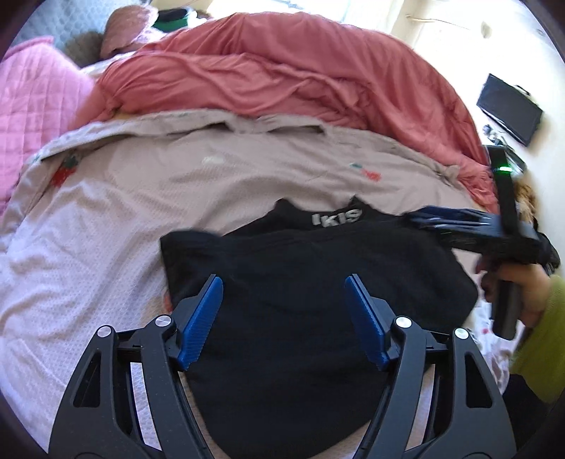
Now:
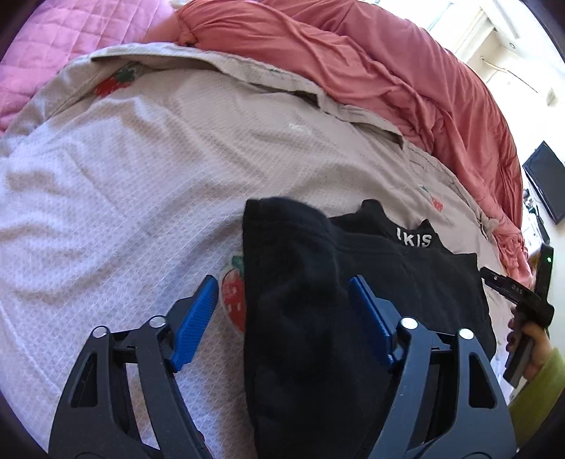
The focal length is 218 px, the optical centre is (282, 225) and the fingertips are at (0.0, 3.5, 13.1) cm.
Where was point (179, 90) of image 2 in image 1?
[111, 164]
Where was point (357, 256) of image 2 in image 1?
[257, 255]
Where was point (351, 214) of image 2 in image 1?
[259, 219]
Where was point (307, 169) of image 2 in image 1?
[214, 196]
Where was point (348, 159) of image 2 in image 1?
[252, 172]
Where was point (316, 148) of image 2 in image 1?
[225, 173]
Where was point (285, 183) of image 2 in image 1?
[199, 213]
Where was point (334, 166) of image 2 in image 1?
[240, 183]
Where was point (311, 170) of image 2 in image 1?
[218, 195]
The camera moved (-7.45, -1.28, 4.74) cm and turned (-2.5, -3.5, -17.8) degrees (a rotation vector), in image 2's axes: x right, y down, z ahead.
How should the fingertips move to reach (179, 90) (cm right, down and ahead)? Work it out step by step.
Match in image 1: (111, 164)
Lens distortion: too large to triangulate
Depth by eye ≈ 19.2 cm
Right of the camera ≈ -11.6 cm
Down from the camera ≈ -15.3 cm
From the fingertips = (right, down, depth) - fingertips = (-11.6, -15.3, 19.2) - (0.0, 3.5, 13.1) = (-11.6, -18.8, 6.1) cm
If I closed now, would that point be between the fingertips? no
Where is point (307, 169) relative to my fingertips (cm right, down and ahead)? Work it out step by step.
Match in image 1: (214, 196)
Lens distortion: small
With the camera's turn undone = (214, 196) rotated by (2.5, 3.5, 17.8) degrees = (241, 170)
Disparity in x = 241 - 307 = -66 px
Pixels from centre = 241 - 282 = -41 px
Depth = (focal length × move right - pixels from centre × move ahead) / disparity = (218 × (-7.45) - (-41) × 4.74) / (-66) = (-1624.1 - (-194.34)) / (-66) = -1429.76 / (-66) = 21.7 cm
Right of the camera ≈ 2.6 cm
Down from the camera ≈ -5.8 cm
From the fingertips = (right, down, depth) - fingertips = (2.6, -5.8, 21.7) - (0.0, 3.5, 13.1) = (2.6, -9.3, 8.6) cm
If I closed now, would that point be between the fingertips? no
